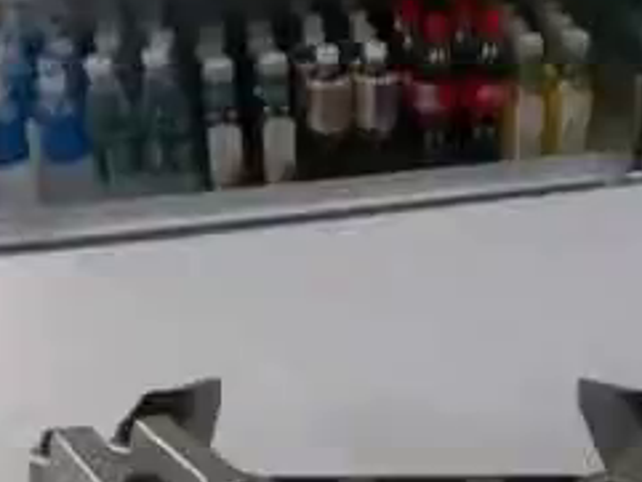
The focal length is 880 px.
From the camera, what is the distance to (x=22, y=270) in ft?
1.275

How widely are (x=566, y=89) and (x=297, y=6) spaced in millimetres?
419

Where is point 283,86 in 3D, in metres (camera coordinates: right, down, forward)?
(-0.049, -0.209, 1.177)

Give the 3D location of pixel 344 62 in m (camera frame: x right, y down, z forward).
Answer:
(0.033, -0.245, 1.195)

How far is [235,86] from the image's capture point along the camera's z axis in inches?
47.60

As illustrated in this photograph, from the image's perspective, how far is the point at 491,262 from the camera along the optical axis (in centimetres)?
38.3

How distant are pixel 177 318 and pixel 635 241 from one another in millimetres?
205

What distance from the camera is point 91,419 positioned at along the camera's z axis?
31.2 cm

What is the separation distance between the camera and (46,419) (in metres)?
0.313

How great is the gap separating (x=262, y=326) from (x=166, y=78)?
843 millimetres

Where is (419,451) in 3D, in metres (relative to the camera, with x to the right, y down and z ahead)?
(0.033, 0.069, 0.295)

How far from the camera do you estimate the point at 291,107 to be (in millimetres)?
1224

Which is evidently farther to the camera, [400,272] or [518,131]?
[518,131]

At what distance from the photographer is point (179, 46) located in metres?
1.236

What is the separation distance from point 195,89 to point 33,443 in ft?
3.060

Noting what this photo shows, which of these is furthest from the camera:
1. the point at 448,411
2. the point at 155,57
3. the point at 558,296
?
the point at 155,57

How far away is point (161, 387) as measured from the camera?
32.5 cm

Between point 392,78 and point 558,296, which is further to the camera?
point 392,78

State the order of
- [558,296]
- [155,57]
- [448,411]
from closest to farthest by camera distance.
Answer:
[448,411], [558,296], [155,57]

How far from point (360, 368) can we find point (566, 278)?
104mm

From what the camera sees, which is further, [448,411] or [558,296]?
[558,296]

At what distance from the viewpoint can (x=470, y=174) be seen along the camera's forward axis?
4.064 ft

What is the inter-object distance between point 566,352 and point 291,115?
3.053 feet
